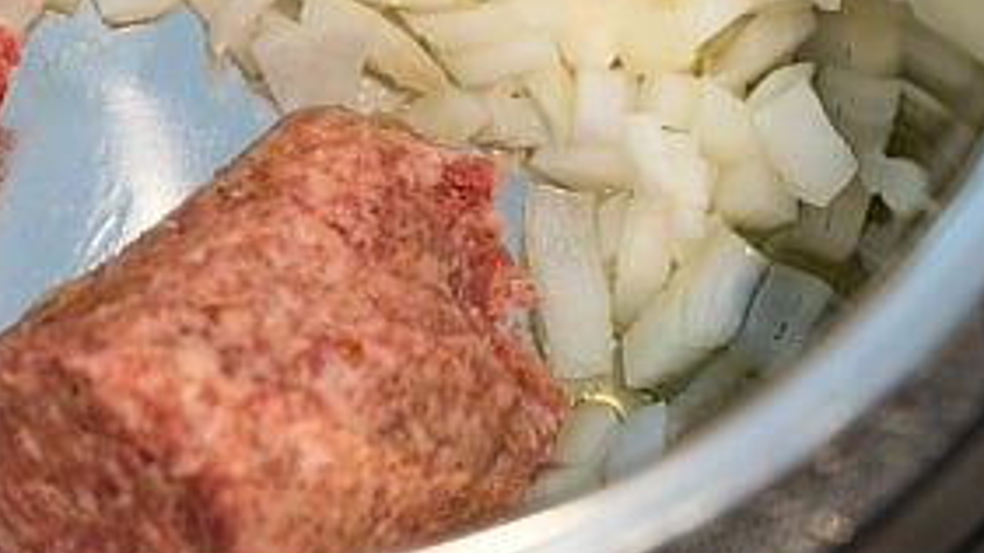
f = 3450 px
Query: i need the depth for the second piece of raw ground beef at (257,376)
In centimetres, please. Leave out the unit.
Result: 37.5
Query: Is the diced onion piece at (691,313) more than 20 centimeters from where the picture was taken?
Result: Yep.
Query: What is the distance between the camera and the surface at (173,330) in centimetres? Leave out the unit.
Result: 37.6
Query: If I drew a straight line from the second piece of raw ground beef at (257,376) to the diced onion piece at (691,313), how long would it be in centimetres? Leave out the unit.
Result: 6.6
